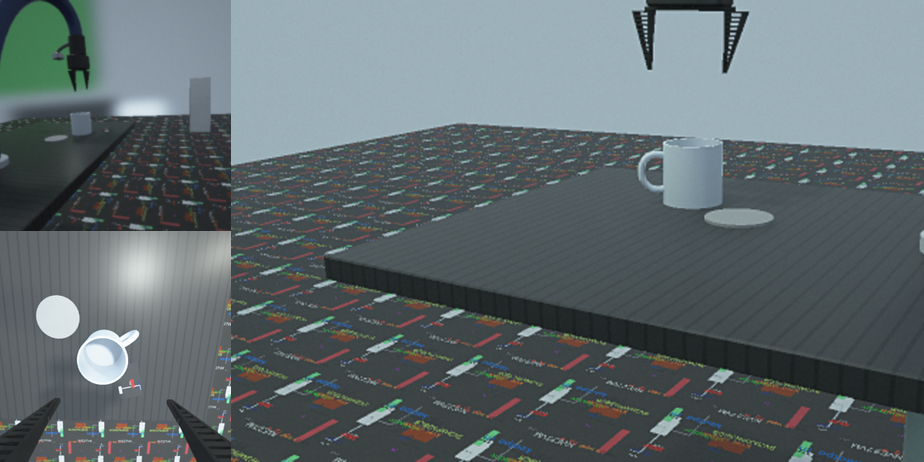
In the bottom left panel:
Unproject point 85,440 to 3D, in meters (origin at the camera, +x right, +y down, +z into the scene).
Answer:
(-0.236, 0.734, 1.163)

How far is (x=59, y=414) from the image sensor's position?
0.363 meters

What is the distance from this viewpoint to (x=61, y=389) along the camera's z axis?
348 mm

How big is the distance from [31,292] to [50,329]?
83 mm

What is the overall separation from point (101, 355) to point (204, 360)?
0.238 m

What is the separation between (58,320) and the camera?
0.308 metres

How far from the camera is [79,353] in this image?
242 mm

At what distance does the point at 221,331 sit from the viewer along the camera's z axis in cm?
33.4

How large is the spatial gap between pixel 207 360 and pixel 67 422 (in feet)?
3.631

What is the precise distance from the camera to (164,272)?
30.0cm

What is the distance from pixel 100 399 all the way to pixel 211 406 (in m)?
1.144

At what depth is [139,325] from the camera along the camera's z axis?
323 mm

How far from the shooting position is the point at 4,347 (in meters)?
0.319

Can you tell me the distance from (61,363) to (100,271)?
0.704ft

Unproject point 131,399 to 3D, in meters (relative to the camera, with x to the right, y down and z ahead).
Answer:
(0.039, 0.129, 0.362)

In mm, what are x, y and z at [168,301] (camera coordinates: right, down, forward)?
(111, -96, 313)

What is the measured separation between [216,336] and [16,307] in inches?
17.25

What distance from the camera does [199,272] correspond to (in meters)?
0.303

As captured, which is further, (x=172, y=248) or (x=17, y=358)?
(x=17, y=358)
